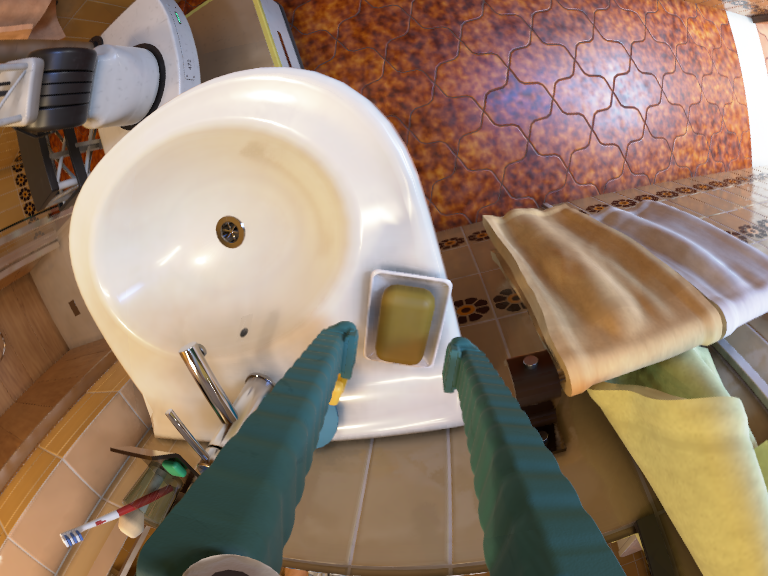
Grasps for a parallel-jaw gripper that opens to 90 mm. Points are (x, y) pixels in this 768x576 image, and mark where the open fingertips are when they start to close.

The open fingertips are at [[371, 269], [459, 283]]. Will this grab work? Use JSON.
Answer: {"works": false, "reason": "off_balance"}

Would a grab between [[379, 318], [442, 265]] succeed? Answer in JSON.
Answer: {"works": false, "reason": "finger_hits_object"}

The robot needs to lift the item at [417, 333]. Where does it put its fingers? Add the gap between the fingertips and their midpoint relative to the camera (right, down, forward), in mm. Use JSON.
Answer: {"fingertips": [[363, 313], [446, 326]], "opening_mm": 90, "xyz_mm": [23, 34, 349]}

